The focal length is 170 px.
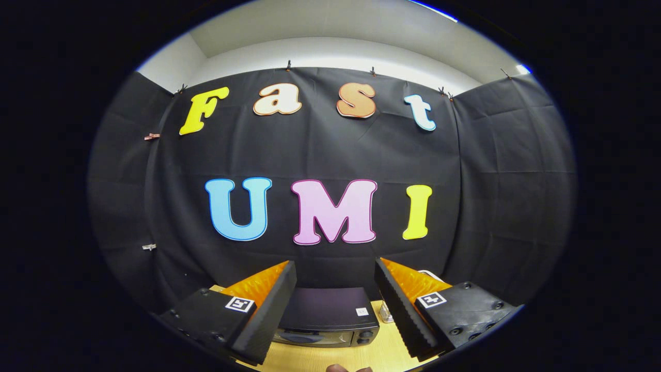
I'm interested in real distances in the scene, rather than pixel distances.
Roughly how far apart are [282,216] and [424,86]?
121.5 centimetres

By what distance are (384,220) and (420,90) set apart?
3.040 feet

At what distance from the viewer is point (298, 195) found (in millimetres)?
642

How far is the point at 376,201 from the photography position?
2.231ft

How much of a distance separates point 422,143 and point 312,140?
53.7cm

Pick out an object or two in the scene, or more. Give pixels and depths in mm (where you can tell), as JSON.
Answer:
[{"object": "toaster oven", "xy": [330, 318], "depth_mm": 315}, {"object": "wooden table", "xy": [330, 356]}]

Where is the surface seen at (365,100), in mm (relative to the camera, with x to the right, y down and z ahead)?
(152, -528, 716)

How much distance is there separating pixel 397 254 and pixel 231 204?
0.76 meters

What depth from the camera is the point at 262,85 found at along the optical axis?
64.8 centimetres

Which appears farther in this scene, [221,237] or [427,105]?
[427,105]

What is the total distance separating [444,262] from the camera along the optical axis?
715 millimetres

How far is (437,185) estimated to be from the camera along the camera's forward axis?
2.364ft

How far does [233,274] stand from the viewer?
57.9 cm

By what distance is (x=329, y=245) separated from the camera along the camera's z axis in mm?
645

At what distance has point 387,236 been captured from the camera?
67.7cm

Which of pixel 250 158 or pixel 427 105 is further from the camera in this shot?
pixel 427 105

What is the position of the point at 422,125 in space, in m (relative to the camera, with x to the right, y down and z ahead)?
(0.455, -0.403, 0.737)
